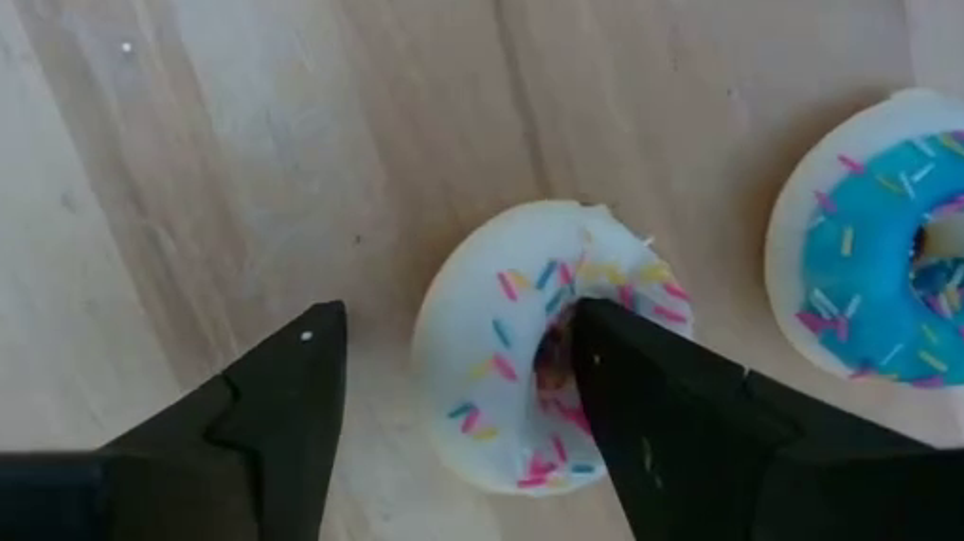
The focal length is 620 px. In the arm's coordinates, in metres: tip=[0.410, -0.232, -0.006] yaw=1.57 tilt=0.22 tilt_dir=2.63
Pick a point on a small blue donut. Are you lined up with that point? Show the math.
Small blue donut: at (898, 254)
Spot straight below the gripper: (455, 313)
Offset right in the image ≈ 0.063 m
Offset up in the image ≈ 0.014 m
Image right, in the arm's axes = (cos(yaw), sin(yaw)) = (cos(1.57), sin(1.57)) = (0.001, 1.000)
Image up, in the arm's axes = (-sin(yaw), cos(yaw)) = (-1.000, 0.001)
Move = offset right · image right + offset up · image up = 0.063 · (0.001, 1.000) + 0.014 · (-1.000, 0.001) = (-0.014, 0.063) m
New position = tip + move = (0.410, -0.232) + (-0.014, 0.063) = (0.396, -0.169) m
Distance to move = √((-0.014)² + 0.063²) = 0.065 m
Lined up (within 0.02 m)? 0.065 ≥ 0.02, so no
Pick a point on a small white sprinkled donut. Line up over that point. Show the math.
Small white sprinkled donut: at (533, 356)
Spot straight below the gripper: (455, 313)
Offset right in the image ≈ 0.010 m
Offset up in the image ≈ -0.003 m
Image right, in the arm's axes = (cos(yaw), sin(yaw)) = (cos(1.57), sin(1.57)) = (0.001, 1.000)
Image up, in the arm's axes = (-sin(yaw), cos(yaw)) = (-1.000, 0.001)
Move = offset right · image right + offset up · image up = 0.010 · (0.001, 1.000) + (-0.003) · (-1.000, 0.001) = (0.003, 0.010) m
New position = tip + move = (0.410, -0.232) + (0.003, 0.010) = (0.413, -0.222) m
Distance to move = √(0.003² + 0.010²) = 0.010 m
Lined up before moving (within 0.02 m)? 0.010 < 0.02, so yes
